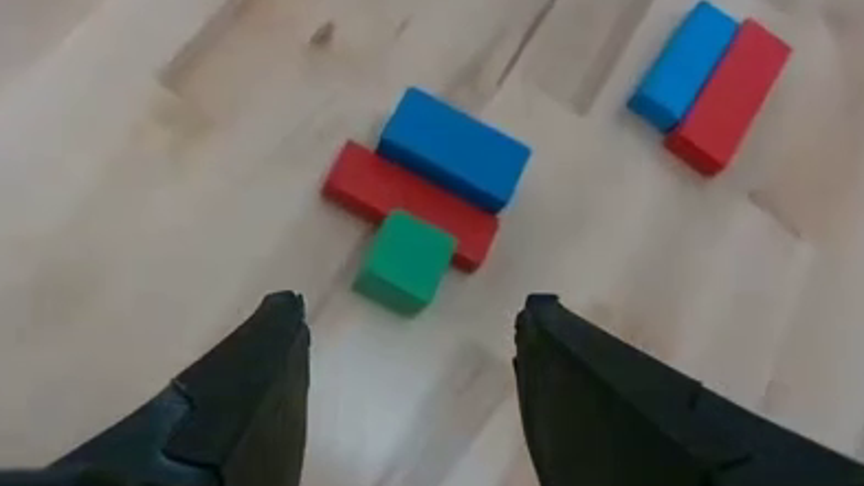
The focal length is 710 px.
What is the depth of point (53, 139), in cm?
30.3
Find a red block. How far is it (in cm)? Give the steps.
Location: (370, 185)
Opposite edges: (332, 166), (490, 249)
Apparent size = √((490 − 332)² + (249 − 166)²) = 178 px
Physical size ≈ 7.5 cm
Depth = focal length × physical size ÷ apparent size = 710 × 7.5 ÷ 178 = 29.9 cm
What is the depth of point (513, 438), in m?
0.290
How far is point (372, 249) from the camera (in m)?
0.279
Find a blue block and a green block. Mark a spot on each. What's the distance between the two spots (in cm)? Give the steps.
Blue block: pixel (438, 139), depth ≈ 30.0 cm
Green block: pixel (414, 247), depth ≈ 28.1 cm
Offset in the image plane ≈ 4.6 cm
Depth offset = 30.0 − 28.1 = 1.9 cm
Total distance = √(offset in the image plane² + depth offset²) = √(4.6² + 1.9²) = 5.0 cm
